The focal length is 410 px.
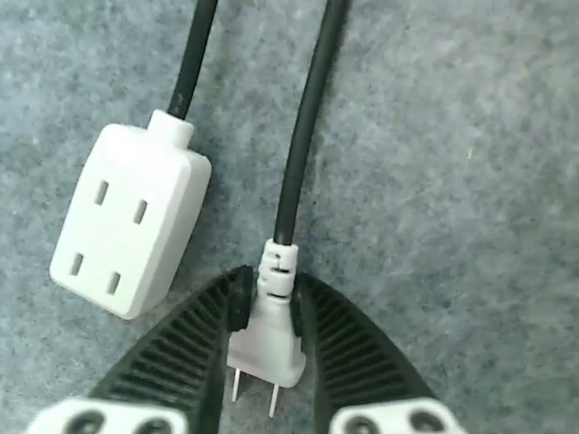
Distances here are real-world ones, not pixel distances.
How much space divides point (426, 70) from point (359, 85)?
0.018m

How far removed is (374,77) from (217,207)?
0.059 m

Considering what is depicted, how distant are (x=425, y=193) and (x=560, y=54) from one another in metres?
0.047

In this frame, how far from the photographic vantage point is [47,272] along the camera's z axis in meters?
0.139

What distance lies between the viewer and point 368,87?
4.42 inches

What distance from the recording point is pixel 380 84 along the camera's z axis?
112 millimetres

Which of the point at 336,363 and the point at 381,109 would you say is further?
the point at 381,109

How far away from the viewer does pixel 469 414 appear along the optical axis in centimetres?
11.5

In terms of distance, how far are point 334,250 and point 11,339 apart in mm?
120

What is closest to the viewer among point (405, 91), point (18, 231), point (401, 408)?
point (401, 408)

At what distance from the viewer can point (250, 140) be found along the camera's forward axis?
0.120 metres

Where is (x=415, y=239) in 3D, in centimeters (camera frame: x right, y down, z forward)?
(3.3, 0.6, 11.4)

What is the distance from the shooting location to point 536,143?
0.346 feet

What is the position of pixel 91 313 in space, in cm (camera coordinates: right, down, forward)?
(-6.9, 3.2, 13.7)

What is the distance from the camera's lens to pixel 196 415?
0.075 m

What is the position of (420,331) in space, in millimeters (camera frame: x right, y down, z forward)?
(34, 32, 116)

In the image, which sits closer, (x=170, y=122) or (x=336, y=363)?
(x=336, y=363)

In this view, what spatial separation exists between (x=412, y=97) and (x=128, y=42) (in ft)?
0.283

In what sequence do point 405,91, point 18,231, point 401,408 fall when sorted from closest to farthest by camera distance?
point 401,408 < point 405,91 < point 18,231

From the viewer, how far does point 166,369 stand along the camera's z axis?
8.5 cm

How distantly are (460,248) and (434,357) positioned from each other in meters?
0.032

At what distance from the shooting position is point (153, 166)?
0.350 feet

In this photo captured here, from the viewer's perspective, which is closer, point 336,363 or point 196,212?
point 336,363
